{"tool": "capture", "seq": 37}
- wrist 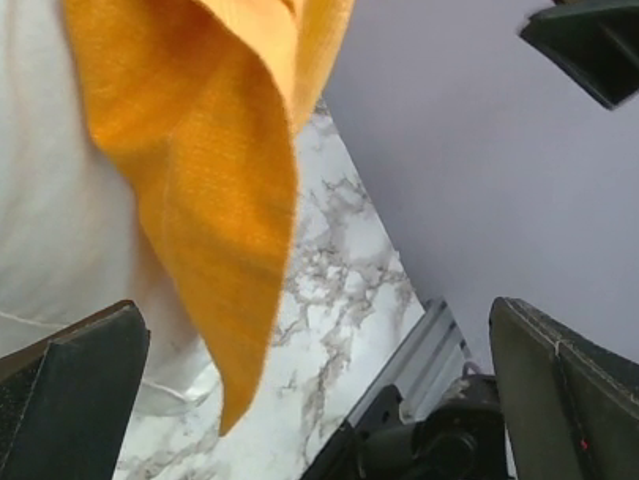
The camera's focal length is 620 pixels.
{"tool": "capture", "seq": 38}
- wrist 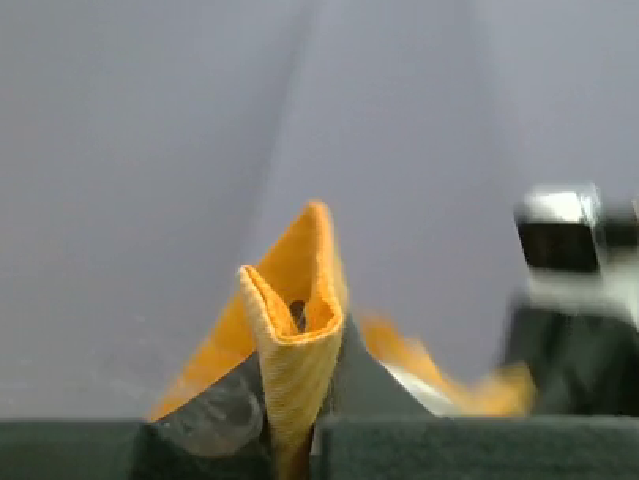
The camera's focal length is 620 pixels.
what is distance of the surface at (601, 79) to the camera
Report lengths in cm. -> It's about 60.7 centimetres away.
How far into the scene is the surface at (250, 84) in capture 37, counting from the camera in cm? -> I'd say 17.9 centimetres.
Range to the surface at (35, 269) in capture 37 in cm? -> Maybe 22.0 centimetres.
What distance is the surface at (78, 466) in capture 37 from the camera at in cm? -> I'd say 11.2 centimetres.
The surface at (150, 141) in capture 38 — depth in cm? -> I'd say 65.3 centimetres.
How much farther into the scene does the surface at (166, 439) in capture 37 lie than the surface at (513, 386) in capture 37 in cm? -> Depth difference is 26.5 centimetres.
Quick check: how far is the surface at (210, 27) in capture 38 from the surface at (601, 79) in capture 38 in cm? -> About 41.2 centimetres apart.
